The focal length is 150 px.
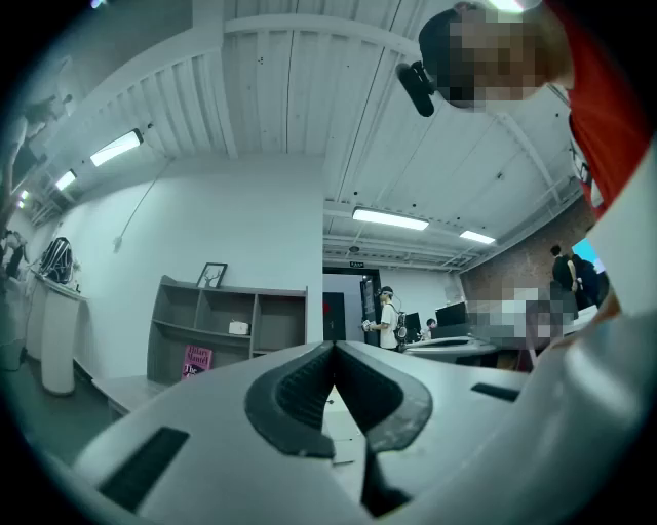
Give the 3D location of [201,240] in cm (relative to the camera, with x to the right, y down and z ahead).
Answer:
(-93.3, -15.8, 92.3)

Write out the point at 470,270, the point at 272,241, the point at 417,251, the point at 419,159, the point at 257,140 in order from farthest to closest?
the point at 470,270 → the point at 417,251 → the point at 419,159 → the point at 257,140 → the point at 272,241

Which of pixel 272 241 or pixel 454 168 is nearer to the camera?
pixel 272 241

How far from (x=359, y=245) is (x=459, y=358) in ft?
9.57

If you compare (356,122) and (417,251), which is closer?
(356,122)

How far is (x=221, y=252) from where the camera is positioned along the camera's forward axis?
912mm

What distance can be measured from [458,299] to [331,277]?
3823mm

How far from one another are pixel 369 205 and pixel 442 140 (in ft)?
4.38

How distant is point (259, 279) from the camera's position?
0.88 meters

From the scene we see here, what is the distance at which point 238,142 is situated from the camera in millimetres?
1304

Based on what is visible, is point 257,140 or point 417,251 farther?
point 417,251

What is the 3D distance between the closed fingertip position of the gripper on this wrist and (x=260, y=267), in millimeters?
923

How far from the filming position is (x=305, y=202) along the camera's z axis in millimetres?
1210

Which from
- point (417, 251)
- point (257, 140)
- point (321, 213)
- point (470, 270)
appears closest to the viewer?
point (321, 213)

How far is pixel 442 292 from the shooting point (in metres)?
3.74

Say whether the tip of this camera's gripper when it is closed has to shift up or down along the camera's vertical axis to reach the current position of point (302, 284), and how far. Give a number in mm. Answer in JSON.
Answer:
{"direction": "down", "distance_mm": 83}

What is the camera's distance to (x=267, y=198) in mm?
1172

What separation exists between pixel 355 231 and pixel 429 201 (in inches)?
52.67

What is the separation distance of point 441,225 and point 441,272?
2.25 metres

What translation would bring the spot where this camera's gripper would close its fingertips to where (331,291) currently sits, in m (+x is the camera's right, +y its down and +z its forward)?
(0.013, 0.688, 3.673)

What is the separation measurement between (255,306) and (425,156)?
2299 mm

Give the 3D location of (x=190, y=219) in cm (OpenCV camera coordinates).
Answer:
(-113.7, -34.4, 97.5)

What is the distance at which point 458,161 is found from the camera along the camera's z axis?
1.44 meters

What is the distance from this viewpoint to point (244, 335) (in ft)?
2.05

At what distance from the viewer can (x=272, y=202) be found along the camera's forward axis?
45.68 inches

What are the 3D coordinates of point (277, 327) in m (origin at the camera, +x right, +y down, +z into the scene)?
(-0.288, 0.360, 0.782)

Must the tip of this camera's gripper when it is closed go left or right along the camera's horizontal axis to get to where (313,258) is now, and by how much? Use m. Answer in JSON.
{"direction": "left", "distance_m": 0.117}
